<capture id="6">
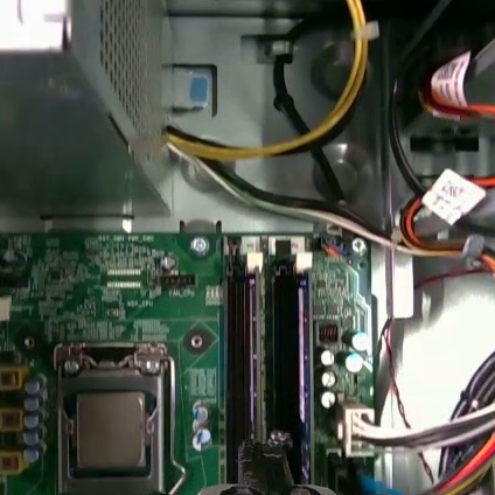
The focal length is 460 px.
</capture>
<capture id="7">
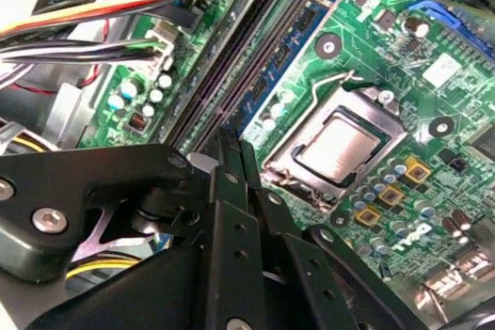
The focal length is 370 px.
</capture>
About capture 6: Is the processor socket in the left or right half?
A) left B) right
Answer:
A
